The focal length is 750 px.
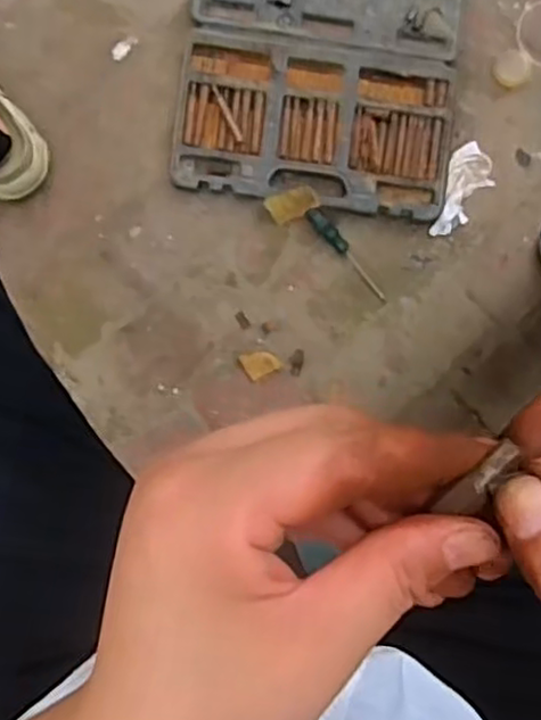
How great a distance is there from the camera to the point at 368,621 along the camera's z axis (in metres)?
0.187

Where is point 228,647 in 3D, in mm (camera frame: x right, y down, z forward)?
(-10, 67, 176)

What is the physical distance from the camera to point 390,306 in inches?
37.31

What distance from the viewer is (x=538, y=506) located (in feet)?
0.613

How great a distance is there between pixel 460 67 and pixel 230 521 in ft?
2.968

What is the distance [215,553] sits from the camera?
0.567 ft

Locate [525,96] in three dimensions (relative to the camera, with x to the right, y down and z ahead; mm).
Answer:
(326, -338, 957)

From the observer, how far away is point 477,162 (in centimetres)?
94.0

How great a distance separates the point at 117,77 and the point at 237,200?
21.4cm

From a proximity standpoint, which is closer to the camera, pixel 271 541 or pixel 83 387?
pixel 271 541

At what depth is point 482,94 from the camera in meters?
0.951

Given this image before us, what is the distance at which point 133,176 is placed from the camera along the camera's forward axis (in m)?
0.941

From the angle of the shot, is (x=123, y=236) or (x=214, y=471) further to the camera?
(x=123, y=236)

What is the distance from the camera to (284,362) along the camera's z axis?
936 millimetres

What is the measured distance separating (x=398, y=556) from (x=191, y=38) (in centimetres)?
84.7

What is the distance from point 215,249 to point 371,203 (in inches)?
7.86

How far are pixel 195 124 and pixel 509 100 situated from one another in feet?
1.318

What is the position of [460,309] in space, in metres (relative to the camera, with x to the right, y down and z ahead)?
(0.241, -0.064, 0.950)

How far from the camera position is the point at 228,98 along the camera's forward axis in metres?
0.909

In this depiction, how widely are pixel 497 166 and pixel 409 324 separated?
23.3cm
